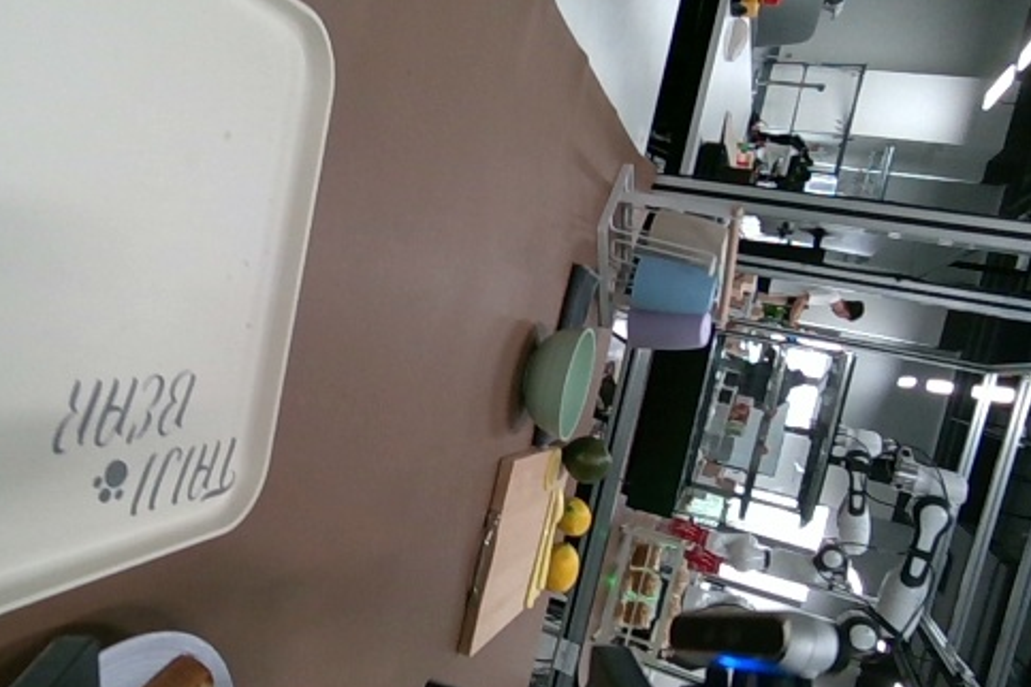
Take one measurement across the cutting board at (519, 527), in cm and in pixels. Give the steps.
Actual size ≈ 24.0 cm
Edges: (494, 636), (538, 451)
Size in pixels = sqrt((538 - 494)^2 + (636 - 451)^2) = 190 px
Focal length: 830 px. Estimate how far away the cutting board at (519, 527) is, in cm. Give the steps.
Distance = focal length * actual size / size in pixels = 830 * 24.0 / 190 = 104.8 cm
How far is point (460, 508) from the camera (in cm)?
84.2
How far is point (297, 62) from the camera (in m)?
0.41
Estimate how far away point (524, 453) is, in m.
1.01
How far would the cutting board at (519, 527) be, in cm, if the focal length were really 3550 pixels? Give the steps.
Distance = focal length * actual size / size in pixels = 3550 * 24.0 / 190 = 448.4 cm
